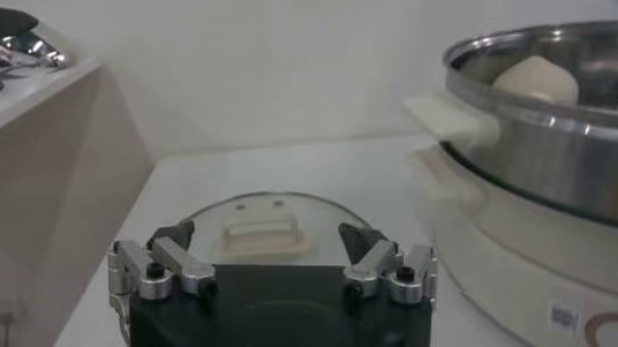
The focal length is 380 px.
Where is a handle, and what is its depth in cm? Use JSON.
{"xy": [457, 123], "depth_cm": 28.2}
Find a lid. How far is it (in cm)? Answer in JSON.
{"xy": [265, 228], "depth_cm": 42.7}
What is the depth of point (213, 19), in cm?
62.7
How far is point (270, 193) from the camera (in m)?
0.566
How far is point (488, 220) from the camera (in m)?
0.309
